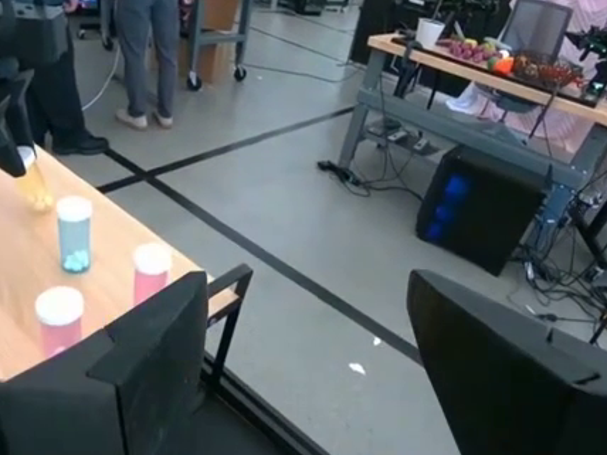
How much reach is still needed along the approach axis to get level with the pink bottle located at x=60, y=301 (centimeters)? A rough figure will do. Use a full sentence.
The fingertips would draw even with the pink bottle located at x=60, y=301 after a forward move of 15 cm.
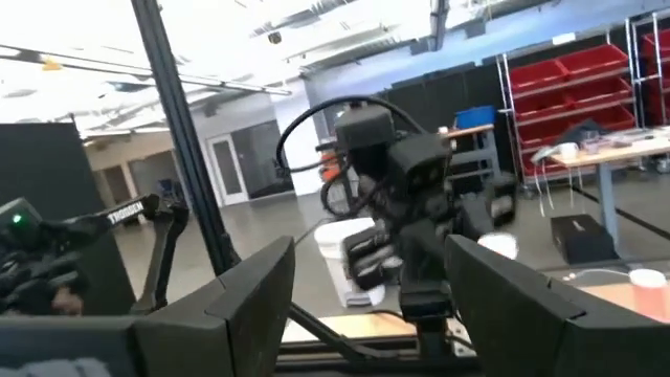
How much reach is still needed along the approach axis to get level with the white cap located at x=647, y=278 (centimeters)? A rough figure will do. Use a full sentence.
The fingertips would draw even with the white cap located at x=647, y=278 after a forward move of 20 cm.
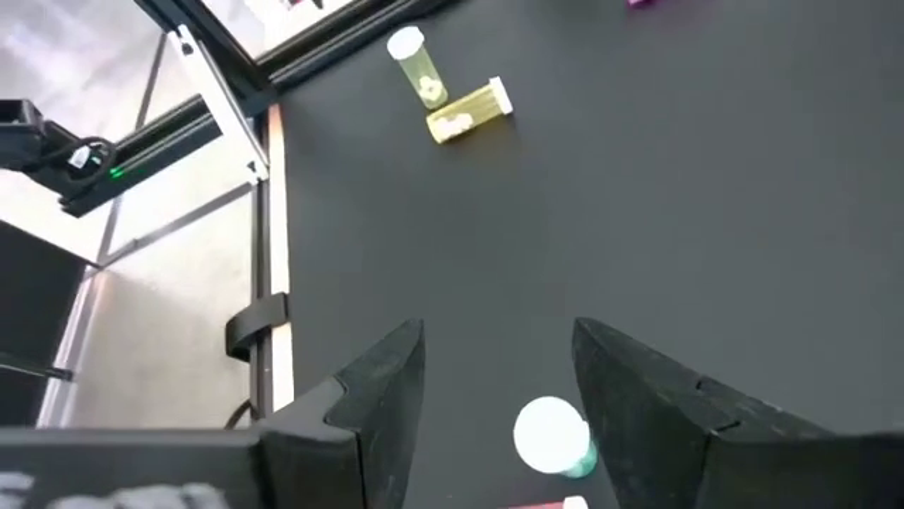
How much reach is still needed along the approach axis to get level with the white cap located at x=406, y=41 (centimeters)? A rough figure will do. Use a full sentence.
The fingertips would draw even with the white cap located at x=406, y=41 after a forward move of 28 cm.
